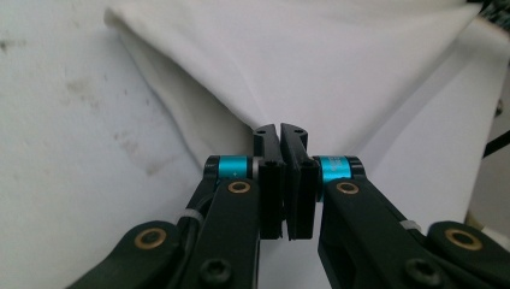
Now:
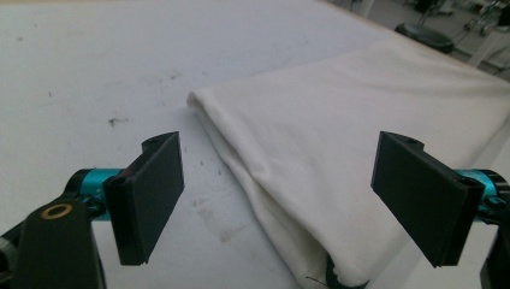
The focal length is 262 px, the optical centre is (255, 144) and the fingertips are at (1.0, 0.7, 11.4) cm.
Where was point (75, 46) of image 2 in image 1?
out of view
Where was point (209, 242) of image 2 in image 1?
[133, 176]
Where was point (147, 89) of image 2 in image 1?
[53, 7]
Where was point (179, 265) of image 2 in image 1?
[97, 201]
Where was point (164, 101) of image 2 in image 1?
[76, 20]
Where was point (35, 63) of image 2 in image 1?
out of view
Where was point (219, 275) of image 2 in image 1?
[144, 208]
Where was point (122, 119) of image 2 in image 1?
[17, 43]
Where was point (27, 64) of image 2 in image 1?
out of view
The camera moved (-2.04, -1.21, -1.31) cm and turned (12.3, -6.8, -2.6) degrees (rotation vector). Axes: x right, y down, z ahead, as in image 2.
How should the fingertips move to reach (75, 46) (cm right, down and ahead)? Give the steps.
In image 1: out of view, so can't triangulate
Depth by eye: about 25.4 cm
Right of the camera: about -17.7 cm
Down from the camera: about -9.6 cm
Offset = (right, down, depth) - fingertips = (-17.7, -9.6, 25.4) - (1.0, 0.7, 11.4) = (-18.7, -10.3, 14.0) cm
If I closed now, would that point be between the fingertips? no
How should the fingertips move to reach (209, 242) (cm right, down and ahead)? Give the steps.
In image 1: (133, 176)
Lens distortion: small
With the camera's turn undone = (133, 176) rotated by (-12.3, 6.8, 2.6) degrees = (162, 228)
Parallax in x = 162 - 209 = -47 px
Pixels from centre = 162 - 255 = -93 px
Depth = (focal length * move right - pixels from centre * move ahead) / parallax = (262 * (-2.04) - (-93) * (-1.31)) / (-47) = (-534.48 - 121.83) / (-47) = -656.31 / (-47) = 14.0 cm
Right of the camera = (x - centre x) * depth / focal length = (209 - 255) * 14.0 / 262 = -2.5 cm
Down from the camera = (y - centre y) * depth / focal length = (242 - 144) * 14.0 / 262 = 5.2 cm
Offset = (right, down, depth) - fingertips = (-2.5, 5.2, 14.0) - (1.0, 0.7, 11.4) = (-3.5, 4.5, 2.6) cm
If I closed now, would that point be between the fingertips? no
